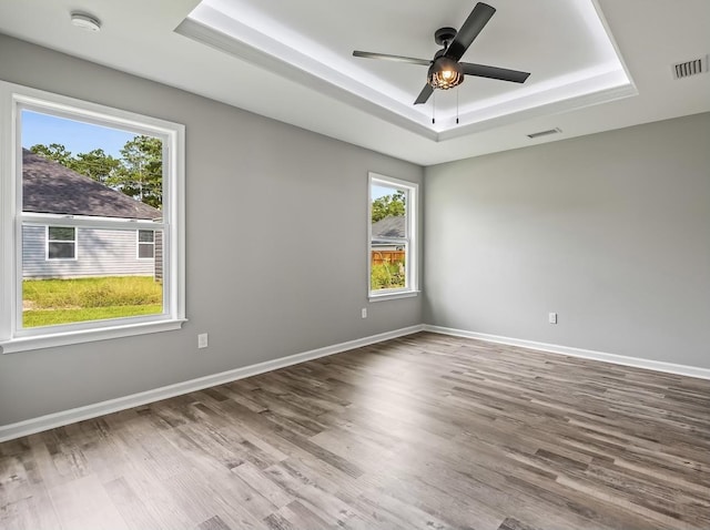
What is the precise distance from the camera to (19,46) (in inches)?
96.2

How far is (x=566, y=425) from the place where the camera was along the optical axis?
2.65m

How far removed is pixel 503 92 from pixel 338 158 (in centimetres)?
189

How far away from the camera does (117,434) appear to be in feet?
8.13

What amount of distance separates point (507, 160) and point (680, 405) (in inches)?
126

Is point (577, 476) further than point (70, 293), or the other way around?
point (70, 293)

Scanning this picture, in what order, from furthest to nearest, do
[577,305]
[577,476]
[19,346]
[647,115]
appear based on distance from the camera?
[577,305], [647,115], [19,346], [577,476]

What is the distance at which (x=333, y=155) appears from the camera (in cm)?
444

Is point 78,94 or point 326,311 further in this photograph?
point 326,311

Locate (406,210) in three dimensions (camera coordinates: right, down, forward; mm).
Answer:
(784, -834, 5727)

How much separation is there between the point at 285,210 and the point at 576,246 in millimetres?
3373

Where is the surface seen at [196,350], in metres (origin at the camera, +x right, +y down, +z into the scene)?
(-1.38, 0.75, 3.29)

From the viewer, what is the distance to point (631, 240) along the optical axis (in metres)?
4.05

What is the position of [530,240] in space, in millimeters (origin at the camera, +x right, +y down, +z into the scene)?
(2221, -315, 4762)

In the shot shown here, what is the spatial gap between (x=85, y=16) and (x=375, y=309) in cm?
398

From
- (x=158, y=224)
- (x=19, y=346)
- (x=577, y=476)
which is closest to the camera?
(x=577, y=476)

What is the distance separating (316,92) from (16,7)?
6.28 ft

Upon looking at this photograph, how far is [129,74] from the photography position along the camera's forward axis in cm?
289

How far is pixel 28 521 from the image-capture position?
1.68m

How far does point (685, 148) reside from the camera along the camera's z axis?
12.3 ft

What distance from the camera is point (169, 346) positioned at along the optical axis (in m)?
3.12

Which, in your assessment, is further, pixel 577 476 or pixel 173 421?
pixel 173 421

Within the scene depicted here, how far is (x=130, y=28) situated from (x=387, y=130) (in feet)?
8.21
